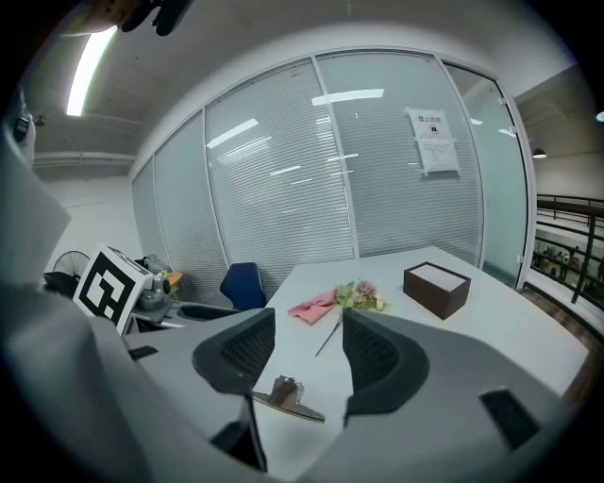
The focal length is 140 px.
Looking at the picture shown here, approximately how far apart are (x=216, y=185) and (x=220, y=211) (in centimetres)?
22.8

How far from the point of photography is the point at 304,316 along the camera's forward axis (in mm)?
449

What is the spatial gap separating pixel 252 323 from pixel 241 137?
50.61 inches

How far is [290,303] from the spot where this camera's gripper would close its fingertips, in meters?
0.52

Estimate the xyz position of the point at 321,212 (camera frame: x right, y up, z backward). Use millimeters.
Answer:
(97, 181, -920)

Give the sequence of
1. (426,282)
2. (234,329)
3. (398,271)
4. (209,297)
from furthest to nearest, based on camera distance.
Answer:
(209,297)
(398,271)
(426,282)
(234,329)

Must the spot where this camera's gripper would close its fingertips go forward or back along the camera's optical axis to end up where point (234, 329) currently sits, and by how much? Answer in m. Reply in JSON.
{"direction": "back", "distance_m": 0.038}

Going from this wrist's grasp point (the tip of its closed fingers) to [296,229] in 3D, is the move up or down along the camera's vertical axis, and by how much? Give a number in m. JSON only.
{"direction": "up", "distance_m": 0.127}

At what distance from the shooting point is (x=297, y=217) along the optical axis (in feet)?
3.15

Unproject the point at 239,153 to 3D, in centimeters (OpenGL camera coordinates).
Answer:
(-51.8, 67.4, -94.5)

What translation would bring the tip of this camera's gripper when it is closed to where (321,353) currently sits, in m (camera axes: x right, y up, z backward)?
(0.046, -0.242, -0.210)

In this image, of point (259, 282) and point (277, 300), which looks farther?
point (259, 282)

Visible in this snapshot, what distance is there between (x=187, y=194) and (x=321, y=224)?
1.34 metres

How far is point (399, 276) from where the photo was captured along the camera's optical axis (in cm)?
58.2

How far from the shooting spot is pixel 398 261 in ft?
2.35

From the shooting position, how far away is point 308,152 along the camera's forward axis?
0.85 m

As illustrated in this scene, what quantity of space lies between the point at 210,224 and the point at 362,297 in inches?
51.24

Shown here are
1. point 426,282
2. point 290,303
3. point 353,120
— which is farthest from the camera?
point 353,120

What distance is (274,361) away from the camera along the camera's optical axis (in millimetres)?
306

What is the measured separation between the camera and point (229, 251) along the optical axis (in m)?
1.15

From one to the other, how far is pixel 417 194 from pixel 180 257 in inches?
91.02

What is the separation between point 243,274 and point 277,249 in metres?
0.34

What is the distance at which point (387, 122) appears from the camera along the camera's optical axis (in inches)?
27.47

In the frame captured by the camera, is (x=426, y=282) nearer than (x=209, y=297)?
Yes

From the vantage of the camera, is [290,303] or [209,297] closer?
[290,303]

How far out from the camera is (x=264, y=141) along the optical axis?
0.89m

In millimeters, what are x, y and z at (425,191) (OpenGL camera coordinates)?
(772, 322, -746)
